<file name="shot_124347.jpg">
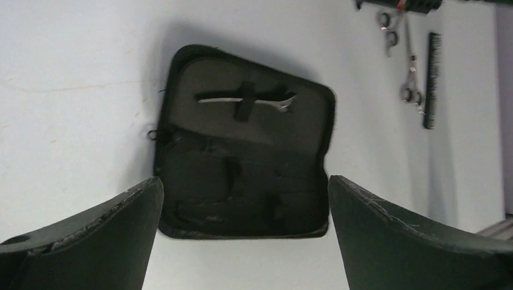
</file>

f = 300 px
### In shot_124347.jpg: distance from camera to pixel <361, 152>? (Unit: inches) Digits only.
17.4

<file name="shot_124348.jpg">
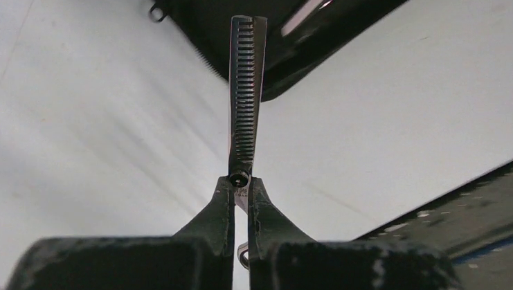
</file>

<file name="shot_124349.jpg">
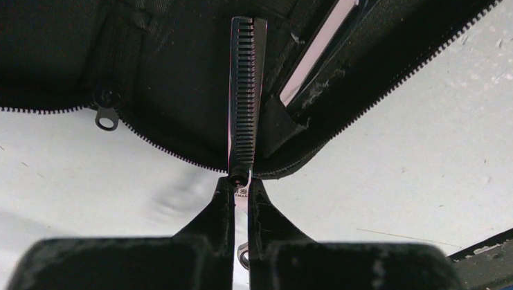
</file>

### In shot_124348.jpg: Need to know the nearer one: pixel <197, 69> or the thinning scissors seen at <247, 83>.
thinning scissors seen at <247, 83>

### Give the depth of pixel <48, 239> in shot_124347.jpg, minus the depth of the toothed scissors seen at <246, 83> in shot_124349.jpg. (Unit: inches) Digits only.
-1.7

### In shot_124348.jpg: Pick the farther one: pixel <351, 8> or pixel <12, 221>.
pixel <12, 221>

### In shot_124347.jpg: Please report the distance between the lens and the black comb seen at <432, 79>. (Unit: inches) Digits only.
20.7

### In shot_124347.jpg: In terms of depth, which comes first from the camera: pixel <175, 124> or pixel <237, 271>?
pixel <175, 124>

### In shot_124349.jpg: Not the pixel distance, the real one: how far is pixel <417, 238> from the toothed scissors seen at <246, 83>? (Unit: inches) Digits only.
6.4

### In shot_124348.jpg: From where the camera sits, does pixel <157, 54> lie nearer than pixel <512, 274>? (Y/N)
Y.

